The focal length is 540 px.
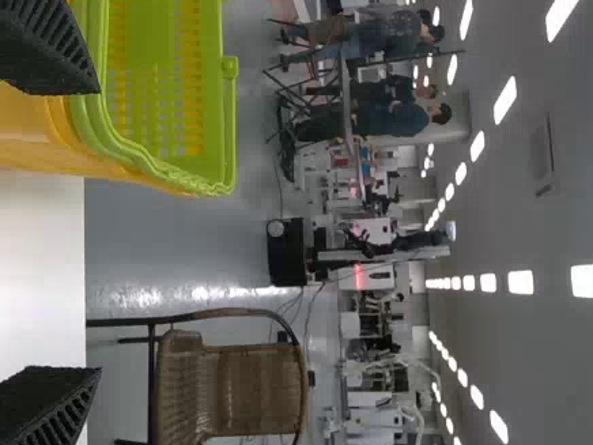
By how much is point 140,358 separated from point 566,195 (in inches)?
164.39

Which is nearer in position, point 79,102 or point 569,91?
point 79,102

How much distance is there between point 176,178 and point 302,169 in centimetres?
609.3

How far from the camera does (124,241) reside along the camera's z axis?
2178 millimetres

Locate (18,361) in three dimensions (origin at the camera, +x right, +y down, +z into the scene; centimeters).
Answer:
(-27.7, 13.9, 52.5)

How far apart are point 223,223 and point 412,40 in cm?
324.4

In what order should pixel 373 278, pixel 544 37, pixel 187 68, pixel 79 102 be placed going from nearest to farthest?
pixel 79 102 → pixel 187 68 → pixel 544 37 → pixel 373 278

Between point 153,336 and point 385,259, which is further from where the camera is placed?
point 385,259

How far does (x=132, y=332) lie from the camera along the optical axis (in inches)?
85.52

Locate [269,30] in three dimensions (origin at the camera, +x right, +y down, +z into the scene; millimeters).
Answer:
(-265, -1905, 5325)

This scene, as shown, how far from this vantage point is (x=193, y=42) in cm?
54.9

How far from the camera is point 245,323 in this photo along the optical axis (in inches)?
149.15

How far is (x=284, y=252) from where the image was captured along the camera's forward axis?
4.569m

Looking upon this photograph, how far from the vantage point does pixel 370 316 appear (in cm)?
813.5

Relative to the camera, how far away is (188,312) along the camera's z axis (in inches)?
109.49

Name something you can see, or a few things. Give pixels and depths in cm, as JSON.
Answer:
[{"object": "green basket", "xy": [154, 41], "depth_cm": 55.1}]

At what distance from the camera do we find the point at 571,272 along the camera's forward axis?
15.816 ft

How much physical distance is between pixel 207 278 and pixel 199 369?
4.347 feet
